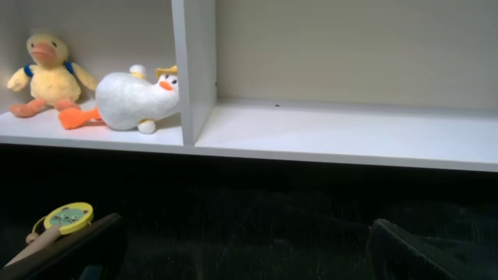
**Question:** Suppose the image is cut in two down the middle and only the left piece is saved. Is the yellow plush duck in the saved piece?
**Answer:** yes

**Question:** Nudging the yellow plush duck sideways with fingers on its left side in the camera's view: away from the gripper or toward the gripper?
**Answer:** toward the gripper

